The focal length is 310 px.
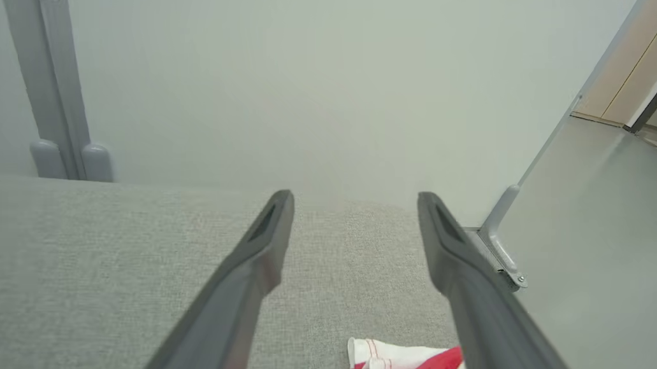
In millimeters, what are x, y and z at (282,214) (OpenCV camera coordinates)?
(-14, 9, 96)

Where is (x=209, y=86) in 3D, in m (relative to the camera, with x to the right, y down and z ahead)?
(-0.193, -0.160, 0.517)

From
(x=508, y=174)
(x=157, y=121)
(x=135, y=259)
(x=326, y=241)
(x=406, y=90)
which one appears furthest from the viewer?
(x=508, y=174)

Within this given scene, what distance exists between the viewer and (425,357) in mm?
220

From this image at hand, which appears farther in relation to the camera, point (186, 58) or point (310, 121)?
point (310, 121)

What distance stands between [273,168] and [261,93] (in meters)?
0.15

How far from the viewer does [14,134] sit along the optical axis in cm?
49.6

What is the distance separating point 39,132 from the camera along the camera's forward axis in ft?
1.65

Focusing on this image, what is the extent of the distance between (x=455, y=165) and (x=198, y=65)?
0.59 meters

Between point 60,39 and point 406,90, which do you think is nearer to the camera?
point 60,39

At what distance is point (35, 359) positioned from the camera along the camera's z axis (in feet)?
0.57

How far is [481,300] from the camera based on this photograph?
0.224 feet

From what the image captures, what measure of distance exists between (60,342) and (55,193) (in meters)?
0.15

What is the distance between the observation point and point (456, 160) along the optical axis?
741 mm

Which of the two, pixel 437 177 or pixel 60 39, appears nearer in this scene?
pixel 60 39

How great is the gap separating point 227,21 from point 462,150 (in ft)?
1.85

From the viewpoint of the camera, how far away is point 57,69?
45.7 centimetres

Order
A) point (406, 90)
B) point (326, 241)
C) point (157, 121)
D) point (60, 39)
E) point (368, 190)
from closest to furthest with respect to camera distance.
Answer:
point (326, 241)
point (60, 39)
point (157, 121)
point (406, 90)
point (368, 190)

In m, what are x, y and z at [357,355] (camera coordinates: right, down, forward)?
(0.020, 0.118, 0.219)

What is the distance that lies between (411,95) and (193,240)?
1.620 feet

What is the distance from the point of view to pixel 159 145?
0.56 m

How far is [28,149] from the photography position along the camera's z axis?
0.51 metres

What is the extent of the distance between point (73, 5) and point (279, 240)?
0.53m
